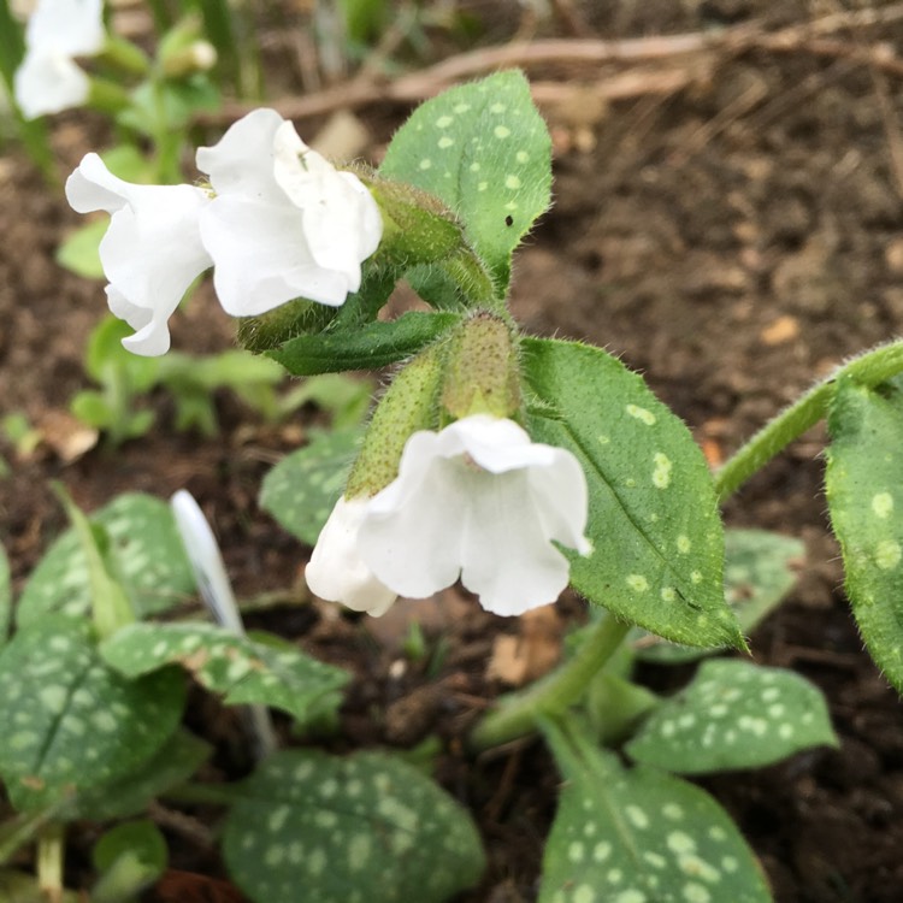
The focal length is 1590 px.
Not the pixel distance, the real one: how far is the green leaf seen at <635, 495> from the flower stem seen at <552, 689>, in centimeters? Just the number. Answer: 4
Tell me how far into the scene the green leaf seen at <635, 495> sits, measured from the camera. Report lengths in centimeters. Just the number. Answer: 11
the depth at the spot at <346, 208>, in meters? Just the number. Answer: 0.10
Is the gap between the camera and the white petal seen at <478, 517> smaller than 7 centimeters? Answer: no
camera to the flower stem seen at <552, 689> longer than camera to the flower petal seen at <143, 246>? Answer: yes
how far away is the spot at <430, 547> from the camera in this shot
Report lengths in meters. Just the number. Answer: 0.10
